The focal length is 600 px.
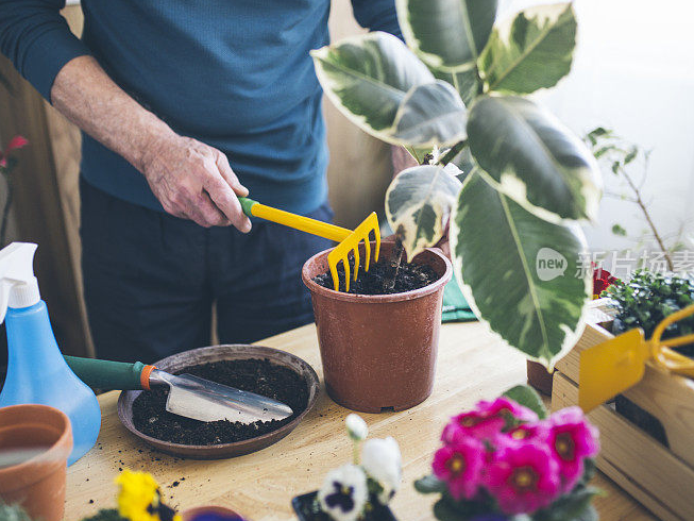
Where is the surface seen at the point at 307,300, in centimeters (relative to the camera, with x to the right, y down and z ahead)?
(-9, 9, 139)

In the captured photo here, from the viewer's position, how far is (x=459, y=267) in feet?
2.19

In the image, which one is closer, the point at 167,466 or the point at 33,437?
the point at 33,437

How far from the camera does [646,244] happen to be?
1.62 meters

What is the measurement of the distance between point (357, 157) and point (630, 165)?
3.15 feet

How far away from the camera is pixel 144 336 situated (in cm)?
130

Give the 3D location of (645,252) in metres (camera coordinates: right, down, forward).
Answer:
(0.80, -0.02, 1.60)

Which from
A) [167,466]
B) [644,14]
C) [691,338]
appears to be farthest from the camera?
[644,14]

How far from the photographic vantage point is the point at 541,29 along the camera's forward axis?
2.00ft

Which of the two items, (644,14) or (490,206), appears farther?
(644,14)

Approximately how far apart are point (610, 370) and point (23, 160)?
2040mm

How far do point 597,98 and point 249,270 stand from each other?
1.08 metres

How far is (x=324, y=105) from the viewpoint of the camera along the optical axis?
7.08 feet

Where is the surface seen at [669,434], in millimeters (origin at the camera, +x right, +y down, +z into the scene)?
(339, 183, 632)

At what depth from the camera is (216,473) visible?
752 mm

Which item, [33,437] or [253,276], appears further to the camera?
[253,276]

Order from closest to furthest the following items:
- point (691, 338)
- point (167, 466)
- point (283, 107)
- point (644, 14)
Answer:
point (691, 338) → point (167, 466) → point (283, 107) → point (644, 14)

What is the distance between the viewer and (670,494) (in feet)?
2.10

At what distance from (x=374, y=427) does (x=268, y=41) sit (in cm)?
75

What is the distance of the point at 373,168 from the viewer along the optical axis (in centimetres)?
227

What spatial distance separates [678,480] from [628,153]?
1.04 meters

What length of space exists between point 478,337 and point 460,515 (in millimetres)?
568

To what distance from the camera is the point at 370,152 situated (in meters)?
2.24
